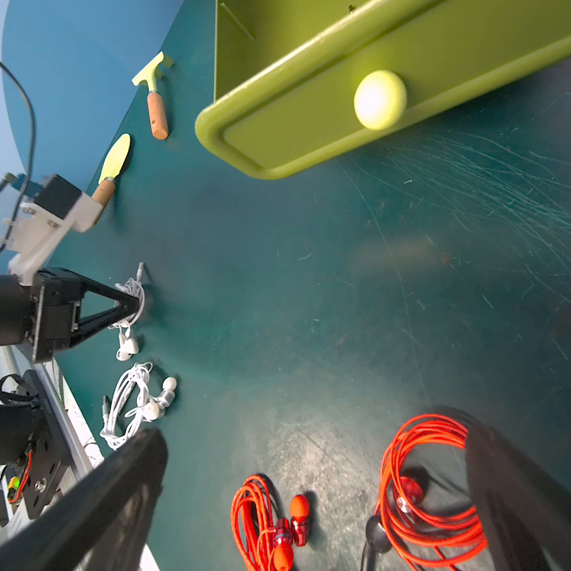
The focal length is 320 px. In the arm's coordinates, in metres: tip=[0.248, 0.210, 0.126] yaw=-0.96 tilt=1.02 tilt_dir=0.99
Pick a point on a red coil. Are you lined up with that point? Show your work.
Red coil: pixel (428, 475)
Spot straight below the gripper: (407, 446)
Error right in the image: about 0.007 m
Error up in the image: about -0.013 m
Image right, in the arm's axes = (cos(yaw), sin(yaw)) = (cos(-0.96), sin(-0.96)) = (0.574, -0.819)
Image up, in the arm's axes = (-sin(yaw), cos(yaw)) = (0.819, 0.574)
Move = error right * image right + error up * image up = 0.007 * (0.574, -0.819) + (-0.013) * (0.819, 0.574) = (-0.007, -0.013) m
Goal = tip + move = (0.248, 0.210) + (-0.007, -0.013) = (0.241, 0.197) m
Distance to move = sqrt((-0.007)^2 + (-0.013)^2) = 0.015 m
Lined up (within 0.02 m)? 0.015 < 0.02, so yes
